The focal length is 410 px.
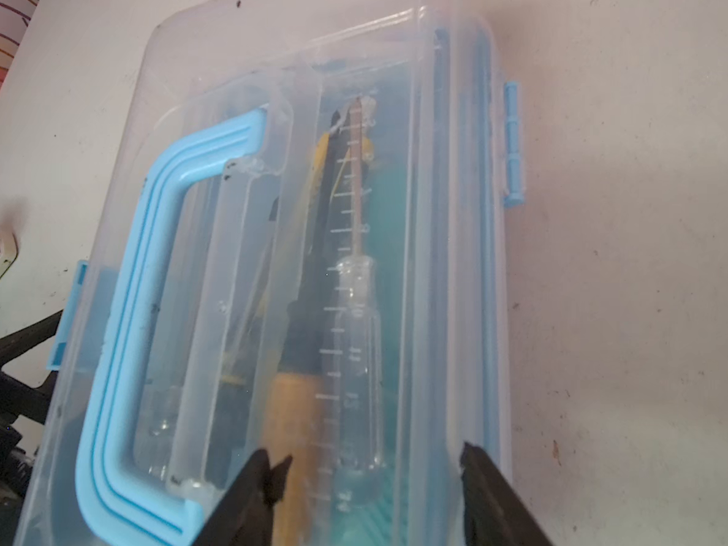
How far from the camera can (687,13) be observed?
8.19 inches

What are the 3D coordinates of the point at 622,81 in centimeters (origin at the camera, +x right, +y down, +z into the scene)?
(13.8, -9.7, 21.4)

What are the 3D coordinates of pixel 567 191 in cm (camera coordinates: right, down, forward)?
(10.6, -4.1, 21.3)

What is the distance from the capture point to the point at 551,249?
210 mm

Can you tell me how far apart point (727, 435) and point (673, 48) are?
17.5 cm

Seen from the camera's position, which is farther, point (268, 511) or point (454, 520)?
point (454, 520)

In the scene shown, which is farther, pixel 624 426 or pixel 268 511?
pixel 624 426

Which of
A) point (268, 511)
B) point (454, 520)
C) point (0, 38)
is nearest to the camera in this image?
point (268, 511)

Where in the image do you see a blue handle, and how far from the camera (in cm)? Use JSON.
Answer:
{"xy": [125, 347], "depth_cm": 13.4}

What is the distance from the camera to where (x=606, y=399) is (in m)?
0.188

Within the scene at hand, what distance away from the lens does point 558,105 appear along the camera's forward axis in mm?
225

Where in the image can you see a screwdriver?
[355,316]

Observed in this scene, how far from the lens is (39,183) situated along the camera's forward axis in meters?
0.428

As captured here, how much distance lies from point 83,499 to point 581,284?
0.687ft

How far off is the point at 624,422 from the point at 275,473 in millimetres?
158

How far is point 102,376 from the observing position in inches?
5.20

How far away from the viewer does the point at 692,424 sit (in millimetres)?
175

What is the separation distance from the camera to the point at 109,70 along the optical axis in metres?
0.428

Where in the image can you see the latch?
(512, 144)

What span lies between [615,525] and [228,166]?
20.0 centimetres
